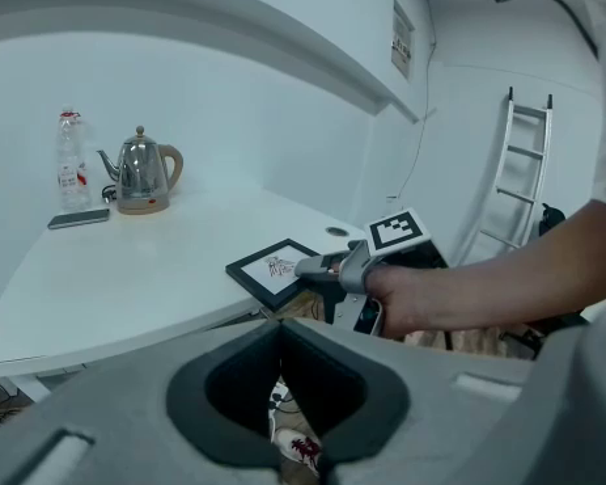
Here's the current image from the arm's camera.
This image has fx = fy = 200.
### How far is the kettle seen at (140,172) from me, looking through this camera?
40.3 cm or so.

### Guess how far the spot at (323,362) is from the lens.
It's 7.7 cm away.

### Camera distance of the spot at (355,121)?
113.6 cm.

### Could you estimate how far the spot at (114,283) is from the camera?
I'd say 22.0 cm.

